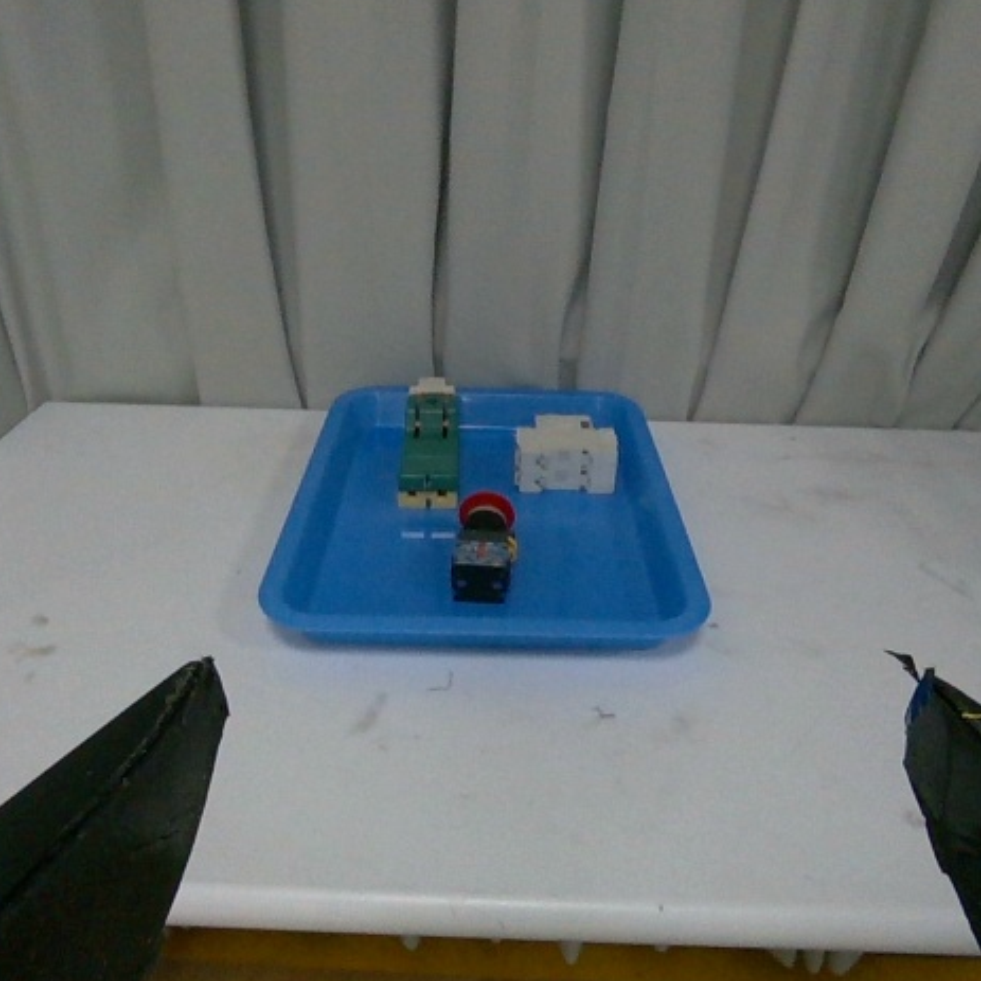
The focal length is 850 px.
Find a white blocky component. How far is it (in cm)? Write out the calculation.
Pixel: (564, 452)
Edges: (515, 454), (617, 454)
Apparent span = 617 - 515 = 102 px
Actual span ≈ 7.6 cm
Depth = focal length × actual span / apparent span = 850 × 7.6 / 102 = 63.3 cm
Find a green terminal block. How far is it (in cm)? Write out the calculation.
Pixel: (426, 484)
Edges: (403, 442), (458, 442)
Apparent span = 458 - 403 = 55 px
Actual span ≈ 4.2 cm
Depth = focal length × actual span / apparent span = 850 × 4.2 / 55 = 64.9 cm
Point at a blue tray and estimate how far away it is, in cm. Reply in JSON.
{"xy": [607, 573], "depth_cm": 55.8}
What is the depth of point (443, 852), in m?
0.378
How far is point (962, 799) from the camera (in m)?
0.089
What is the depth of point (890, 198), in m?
0.619
